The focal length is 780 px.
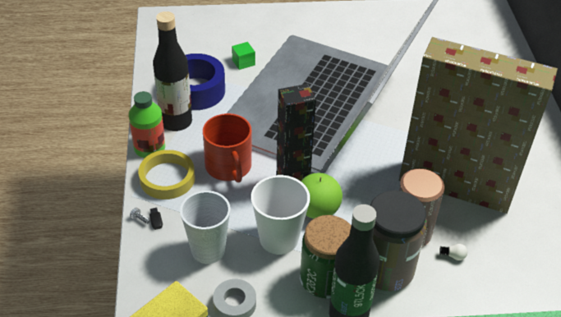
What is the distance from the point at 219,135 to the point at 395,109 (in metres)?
0.34

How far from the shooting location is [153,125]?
132.2 cm

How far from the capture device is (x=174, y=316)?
1118 millimetres

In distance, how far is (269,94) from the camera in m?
1.48

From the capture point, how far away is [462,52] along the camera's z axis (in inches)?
45.74

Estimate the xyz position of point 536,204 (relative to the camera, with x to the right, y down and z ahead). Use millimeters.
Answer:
(431, 78, 1317)

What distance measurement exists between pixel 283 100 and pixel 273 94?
29.8 centimetres

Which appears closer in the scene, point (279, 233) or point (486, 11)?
point (279, 233)

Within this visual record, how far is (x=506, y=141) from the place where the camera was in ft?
3.93

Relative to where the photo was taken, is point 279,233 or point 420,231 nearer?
point 420,231

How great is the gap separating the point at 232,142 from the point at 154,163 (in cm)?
14.1

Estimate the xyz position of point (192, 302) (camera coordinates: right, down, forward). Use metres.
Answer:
(-0.128, 0.210, 1.135)

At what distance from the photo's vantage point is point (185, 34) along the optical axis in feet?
5.33

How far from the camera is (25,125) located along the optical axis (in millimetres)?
2382

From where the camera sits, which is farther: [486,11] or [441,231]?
[486,11]

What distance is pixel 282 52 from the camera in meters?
1.57

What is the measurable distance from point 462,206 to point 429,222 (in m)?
0.14
